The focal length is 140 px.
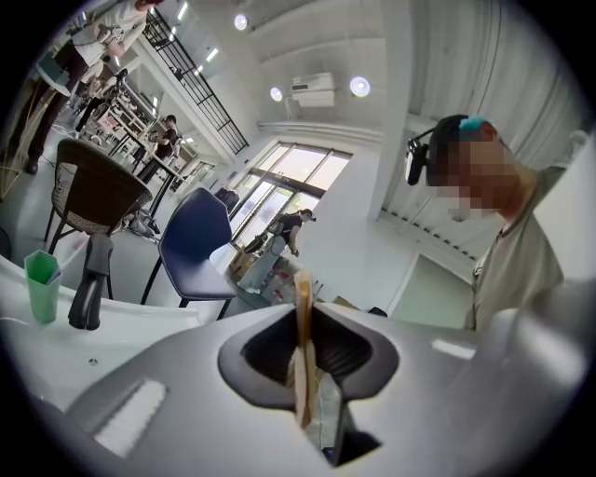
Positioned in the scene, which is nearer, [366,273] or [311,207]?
[366,273]

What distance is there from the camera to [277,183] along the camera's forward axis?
13.902 feet

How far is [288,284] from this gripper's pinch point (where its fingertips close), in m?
2.191

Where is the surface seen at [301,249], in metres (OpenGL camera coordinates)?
(0.002, -0.249, -2.960)

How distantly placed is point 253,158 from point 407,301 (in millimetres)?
6292

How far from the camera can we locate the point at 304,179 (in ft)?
13.474

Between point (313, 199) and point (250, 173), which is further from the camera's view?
point (250, 173)

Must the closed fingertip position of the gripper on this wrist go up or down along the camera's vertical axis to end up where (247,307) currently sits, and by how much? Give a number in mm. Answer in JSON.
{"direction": "down", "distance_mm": 836}

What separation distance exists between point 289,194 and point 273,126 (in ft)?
11.970

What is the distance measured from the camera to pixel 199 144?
4945 millimetres

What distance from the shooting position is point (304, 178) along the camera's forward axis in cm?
413.5

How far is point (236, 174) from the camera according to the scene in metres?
4.770

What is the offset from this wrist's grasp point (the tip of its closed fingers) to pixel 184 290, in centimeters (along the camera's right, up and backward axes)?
(-47.9, -16.1, -34.8)

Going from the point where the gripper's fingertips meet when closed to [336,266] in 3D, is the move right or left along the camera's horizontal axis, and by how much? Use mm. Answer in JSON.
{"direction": "right", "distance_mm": 678}

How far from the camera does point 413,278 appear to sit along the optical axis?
2200mm

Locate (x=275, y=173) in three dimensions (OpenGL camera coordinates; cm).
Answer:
(-86.5, 212.7, -443.0)

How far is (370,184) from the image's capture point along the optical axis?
10.085 feet

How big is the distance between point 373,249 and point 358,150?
118.00 inches

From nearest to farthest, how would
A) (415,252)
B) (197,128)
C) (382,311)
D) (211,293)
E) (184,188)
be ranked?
(211,293) < (382,311) < (415,252) < (197,128) < (184,188)

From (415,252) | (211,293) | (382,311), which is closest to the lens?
(211,293)

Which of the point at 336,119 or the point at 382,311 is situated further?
the point at 336,119

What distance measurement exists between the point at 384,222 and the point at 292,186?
2.639 m

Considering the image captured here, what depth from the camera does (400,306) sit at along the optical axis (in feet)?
6.909

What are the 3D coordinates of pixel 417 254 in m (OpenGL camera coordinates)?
(2.256, -0.337, -2.275)

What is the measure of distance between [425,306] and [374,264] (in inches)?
51.66

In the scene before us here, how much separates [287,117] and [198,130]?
342.9 centimetres

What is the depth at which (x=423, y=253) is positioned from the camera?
7.373ft
